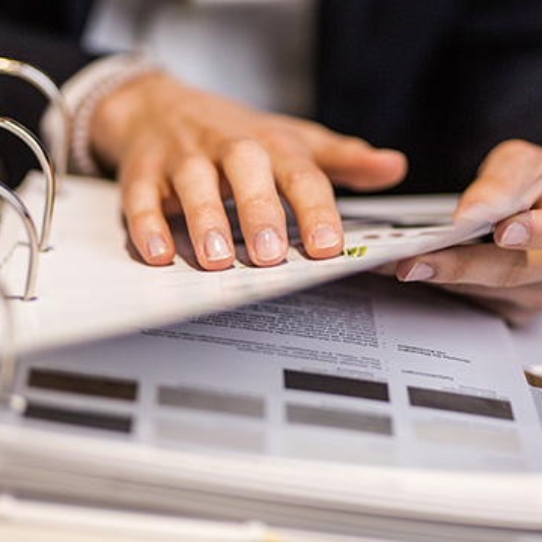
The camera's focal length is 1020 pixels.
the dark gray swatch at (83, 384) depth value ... 13 inches
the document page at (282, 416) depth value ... 14 inches
